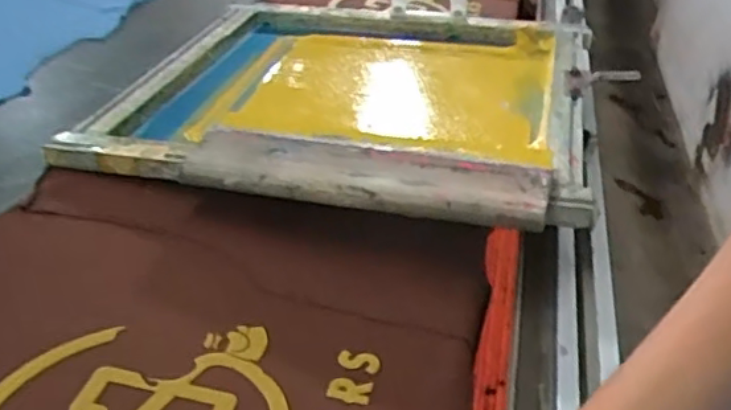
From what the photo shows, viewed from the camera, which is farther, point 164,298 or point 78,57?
point 78,57

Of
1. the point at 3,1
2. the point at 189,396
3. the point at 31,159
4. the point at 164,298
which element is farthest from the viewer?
the point at 3,1

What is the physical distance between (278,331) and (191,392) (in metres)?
0.094

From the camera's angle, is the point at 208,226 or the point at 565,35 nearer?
the point at 208,226

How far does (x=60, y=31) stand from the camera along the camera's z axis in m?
1.225

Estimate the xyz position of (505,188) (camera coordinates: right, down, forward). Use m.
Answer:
(0.129, -0.015, 0.700)

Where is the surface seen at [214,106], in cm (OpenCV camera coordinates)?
(-18.6, -12.2, 94.5)

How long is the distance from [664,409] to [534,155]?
0.474 m

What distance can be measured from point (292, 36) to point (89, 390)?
710 mm

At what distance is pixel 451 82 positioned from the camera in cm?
104.0

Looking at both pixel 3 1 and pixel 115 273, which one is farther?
pixel 3 1

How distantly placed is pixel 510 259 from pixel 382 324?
1.943ft

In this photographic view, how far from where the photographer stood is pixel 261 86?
3.296 ft

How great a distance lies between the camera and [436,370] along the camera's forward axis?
24.64 inches

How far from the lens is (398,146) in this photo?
766 millimetres

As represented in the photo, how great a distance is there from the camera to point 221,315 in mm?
660

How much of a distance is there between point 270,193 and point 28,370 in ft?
0.847

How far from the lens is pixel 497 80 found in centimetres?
106.4

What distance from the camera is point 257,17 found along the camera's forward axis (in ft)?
3.874

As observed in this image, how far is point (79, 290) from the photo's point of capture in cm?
67.8

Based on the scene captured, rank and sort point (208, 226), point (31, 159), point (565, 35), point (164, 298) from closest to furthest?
1. point (164, 298)
2. point (208, 226)
3. point (31, 159)
4. point (565, 35)

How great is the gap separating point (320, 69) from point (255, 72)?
0.089 m

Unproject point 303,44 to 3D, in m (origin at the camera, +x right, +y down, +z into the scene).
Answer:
(-0.092, -0.239, 1.134)
